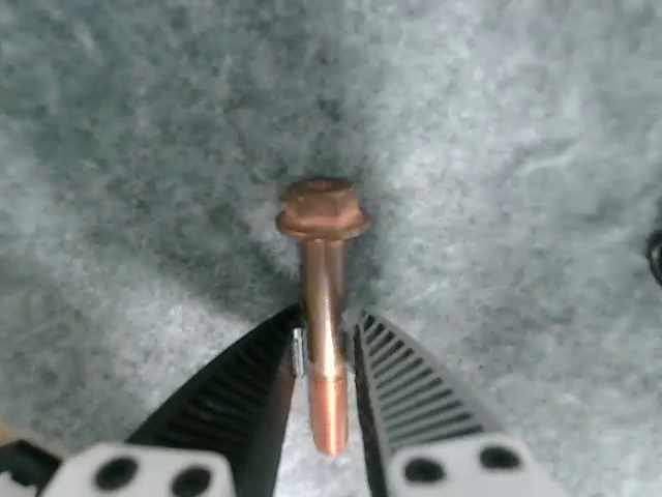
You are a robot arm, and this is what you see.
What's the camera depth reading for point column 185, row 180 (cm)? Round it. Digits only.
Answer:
10
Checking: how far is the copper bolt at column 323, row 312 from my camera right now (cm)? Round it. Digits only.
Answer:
11
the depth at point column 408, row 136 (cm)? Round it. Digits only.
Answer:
10
